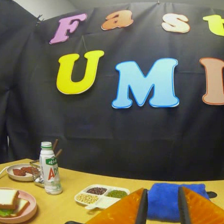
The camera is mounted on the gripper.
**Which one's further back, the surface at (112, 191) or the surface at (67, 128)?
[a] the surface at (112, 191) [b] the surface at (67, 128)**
[b]

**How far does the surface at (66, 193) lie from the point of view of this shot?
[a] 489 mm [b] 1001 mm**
[a]

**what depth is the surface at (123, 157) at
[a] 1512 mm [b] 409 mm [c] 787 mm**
[c]

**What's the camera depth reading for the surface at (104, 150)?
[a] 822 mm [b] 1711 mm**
[a]

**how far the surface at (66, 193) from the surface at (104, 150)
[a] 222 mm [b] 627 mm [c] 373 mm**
[c]

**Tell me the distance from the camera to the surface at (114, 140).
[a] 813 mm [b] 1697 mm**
[a]

